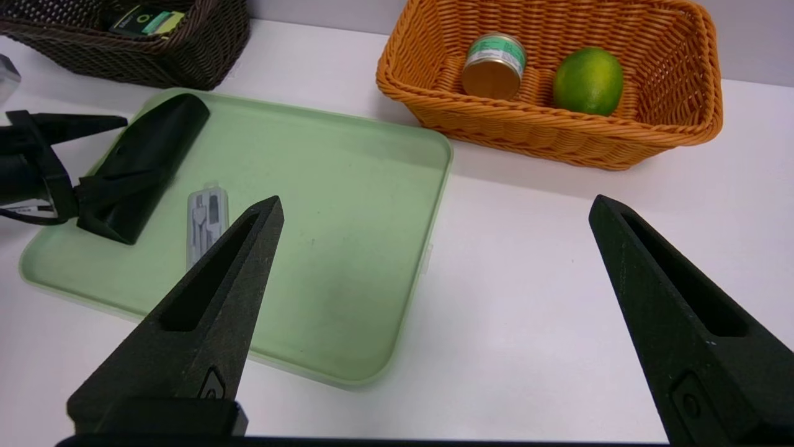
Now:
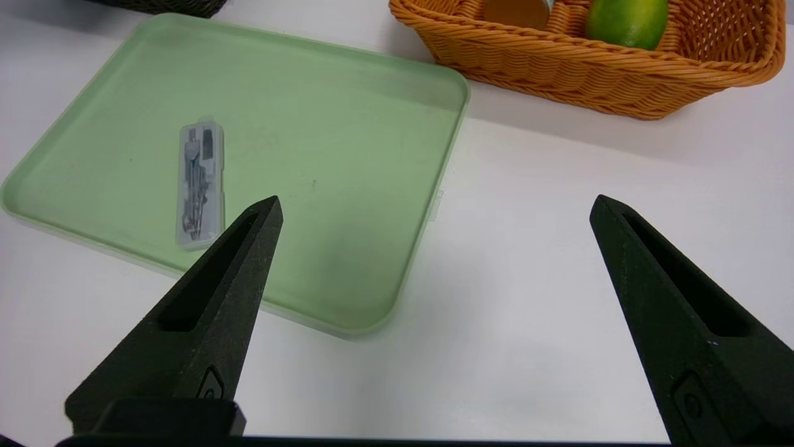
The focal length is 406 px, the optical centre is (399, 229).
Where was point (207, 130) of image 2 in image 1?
[213, 196]
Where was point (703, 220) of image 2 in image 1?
hidden
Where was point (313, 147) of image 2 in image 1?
[311, 208]
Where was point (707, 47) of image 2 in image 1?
[661, 105]
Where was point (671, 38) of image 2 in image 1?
[630, 97]
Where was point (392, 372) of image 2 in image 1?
[392, 420]
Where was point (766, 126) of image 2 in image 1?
[721, 173]
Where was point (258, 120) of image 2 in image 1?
[260, 184]
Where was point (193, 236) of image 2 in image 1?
hidden
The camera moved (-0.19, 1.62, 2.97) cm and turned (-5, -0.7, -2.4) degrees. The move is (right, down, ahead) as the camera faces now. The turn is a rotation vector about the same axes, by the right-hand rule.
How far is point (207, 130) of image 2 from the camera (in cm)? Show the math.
Same point in image 1: (213, 196)
Lens distortion: small
With the camera's turn undone = (213, 196) rotated by (5, 0.7, 2.4) degrees = (219, 153)
Parallax in y = 153 - 130 = 23 px
Pixels from centre = 153 - 229 = -76 px
Depth = (focal length × move down - pixels from centre × move ahead) / parallax = (406 × 1.62 - (-76) × 2.97) / 23 = (657.72 - (-225.72)) / 23 = 883.44 / 23 = 38.4 cm
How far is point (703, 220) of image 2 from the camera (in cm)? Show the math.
Same point in image 1: hidden, so can't triangulate
Depth ≈ 33.1 cm
